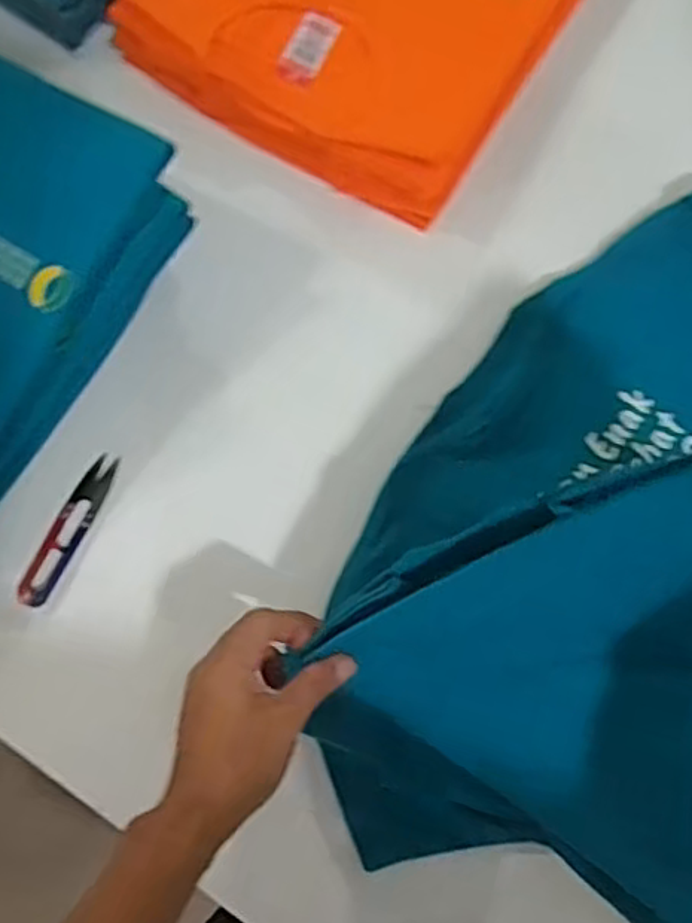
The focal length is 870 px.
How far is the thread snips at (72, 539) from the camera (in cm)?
62.9
